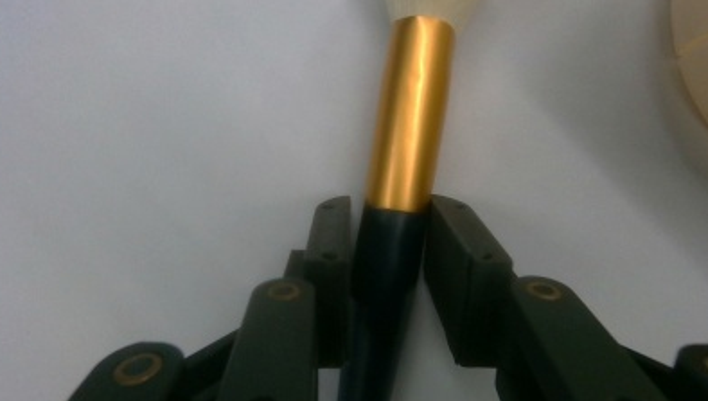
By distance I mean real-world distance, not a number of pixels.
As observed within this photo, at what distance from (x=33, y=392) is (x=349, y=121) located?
0.119m

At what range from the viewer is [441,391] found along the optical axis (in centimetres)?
10.5

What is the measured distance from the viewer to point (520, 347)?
0.060 m

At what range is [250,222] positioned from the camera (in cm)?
10.9

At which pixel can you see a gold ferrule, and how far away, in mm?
(412, 112), 78 mm

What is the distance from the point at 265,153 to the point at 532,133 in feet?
0.241

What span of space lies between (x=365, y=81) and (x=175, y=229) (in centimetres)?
6.8

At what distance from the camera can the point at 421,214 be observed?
8.1 cm

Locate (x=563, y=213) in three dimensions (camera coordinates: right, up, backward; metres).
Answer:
(0.056, -0.003, -0.104)

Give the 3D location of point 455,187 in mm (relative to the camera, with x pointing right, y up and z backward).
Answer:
(28, 3, -106)

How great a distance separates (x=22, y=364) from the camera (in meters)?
0.110

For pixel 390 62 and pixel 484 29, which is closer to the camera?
pixel 390 62

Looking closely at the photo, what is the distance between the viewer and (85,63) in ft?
0.369

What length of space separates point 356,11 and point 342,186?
0.049m

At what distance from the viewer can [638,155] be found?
0.104 metres

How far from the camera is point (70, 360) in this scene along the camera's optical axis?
0.110 m

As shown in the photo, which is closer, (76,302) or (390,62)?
(390,62)
